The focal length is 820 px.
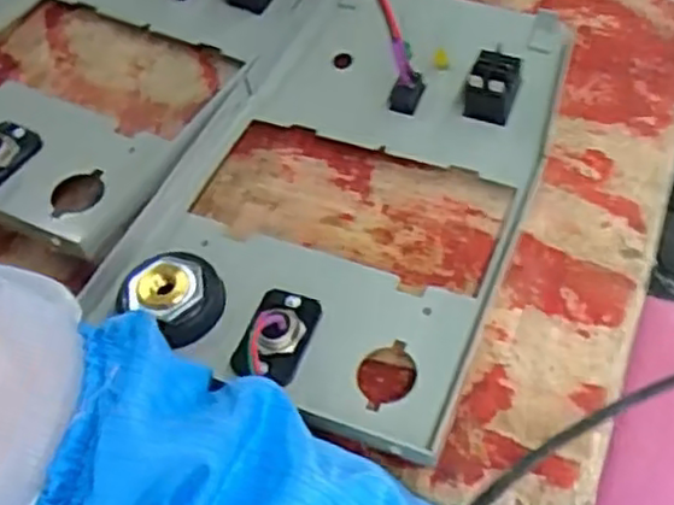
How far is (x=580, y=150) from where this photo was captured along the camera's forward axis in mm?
371

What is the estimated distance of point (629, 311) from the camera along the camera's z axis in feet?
1.080

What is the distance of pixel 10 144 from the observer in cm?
38.1

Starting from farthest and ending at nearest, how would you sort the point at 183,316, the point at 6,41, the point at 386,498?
the point at 6,41, the point at 183,316, the point at 386,498

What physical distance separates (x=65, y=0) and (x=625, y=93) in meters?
0.302

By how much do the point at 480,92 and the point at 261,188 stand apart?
11.1cm

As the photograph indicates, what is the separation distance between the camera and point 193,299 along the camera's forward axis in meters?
0.324

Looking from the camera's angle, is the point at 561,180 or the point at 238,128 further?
the point at 238,128

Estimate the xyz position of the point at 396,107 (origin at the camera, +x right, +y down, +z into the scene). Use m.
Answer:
(0.028, -0.069, 0.389)

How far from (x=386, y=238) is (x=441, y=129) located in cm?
6.0

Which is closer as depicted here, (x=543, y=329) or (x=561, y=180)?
(x=543, y=329)

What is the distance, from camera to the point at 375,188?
37.7 centimetres

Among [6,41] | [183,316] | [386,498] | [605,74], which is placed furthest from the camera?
[6,41]

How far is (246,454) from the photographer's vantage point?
277 millimetres

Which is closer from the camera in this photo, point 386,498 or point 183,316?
point 386,498

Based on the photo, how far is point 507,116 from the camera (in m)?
0.368

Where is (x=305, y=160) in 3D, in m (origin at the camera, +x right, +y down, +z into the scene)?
(-0.014, -0.044, 0.391)

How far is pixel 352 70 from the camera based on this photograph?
408mm

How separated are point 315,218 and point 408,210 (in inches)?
1.65

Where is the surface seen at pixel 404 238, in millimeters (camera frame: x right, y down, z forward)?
(30, -7, 363)

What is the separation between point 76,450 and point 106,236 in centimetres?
12.6

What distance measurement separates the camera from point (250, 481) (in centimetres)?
27.1

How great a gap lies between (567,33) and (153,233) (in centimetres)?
21.8
